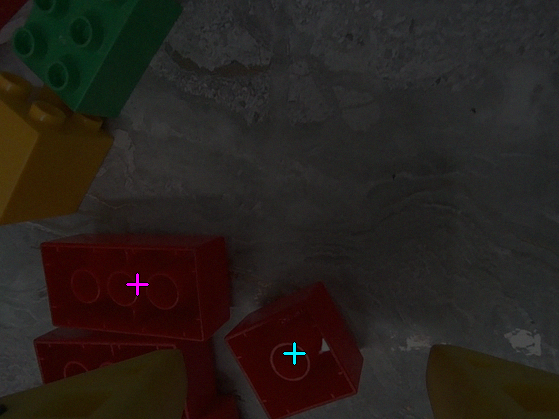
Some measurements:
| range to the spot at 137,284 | 4.8 inches. |
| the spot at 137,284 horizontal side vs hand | Left. |
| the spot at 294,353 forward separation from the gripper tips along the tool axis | 0.7 inches. |
